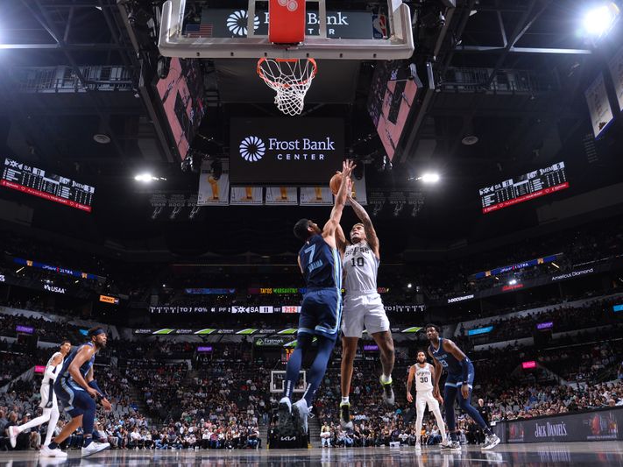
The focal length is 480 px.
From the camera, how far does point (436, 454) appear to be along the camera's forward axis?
6510mm

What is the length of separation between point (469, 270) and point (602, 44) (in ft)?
82.7

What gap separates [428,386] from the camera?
1052 centimetres

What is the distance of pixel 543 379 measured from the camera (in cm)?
2752

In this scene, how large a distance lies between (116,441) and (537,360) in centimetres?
2368

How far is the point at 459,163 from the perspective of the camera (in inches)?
845

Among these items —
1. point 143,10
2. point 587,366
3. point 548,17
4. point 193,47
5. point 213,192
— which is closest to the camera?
point 193,47

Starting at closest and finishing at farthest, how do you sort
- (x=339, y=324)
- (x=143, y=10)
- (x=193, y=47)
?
(x=339, y=324) → (x=193, y=47) → (x=143, y=10)

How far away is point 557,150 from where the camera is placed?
24180 mm

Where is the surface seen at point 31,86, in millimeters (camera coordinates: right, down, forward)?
(-8549, -4503, 14680)

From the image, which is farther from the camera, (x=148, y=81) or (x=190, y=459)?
(x=148, y=81)

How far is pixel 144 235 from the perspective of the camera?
3562 centimetres

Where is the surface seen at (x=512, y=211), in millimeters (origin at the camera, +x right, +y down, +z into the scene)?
(13323, -1457, 32142)

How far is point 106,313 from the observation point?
3675 cm

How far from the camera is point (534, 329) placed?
3023 cm

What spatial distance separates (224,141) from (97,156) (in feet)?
17.9

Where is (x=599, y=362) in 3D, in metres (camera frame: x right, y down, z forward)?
(15.17, 6.78, 25.52)

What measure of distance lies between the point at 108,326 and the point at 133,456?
3133cm

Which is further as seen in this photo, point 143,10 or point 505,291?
point 505,291

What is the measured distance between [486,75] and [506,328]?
71.7 ft

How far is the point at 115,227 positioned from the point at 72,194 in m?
10.8

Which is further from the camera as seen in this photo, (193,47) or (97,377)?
(97,377)

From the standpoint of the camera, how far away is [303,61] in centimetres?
1204
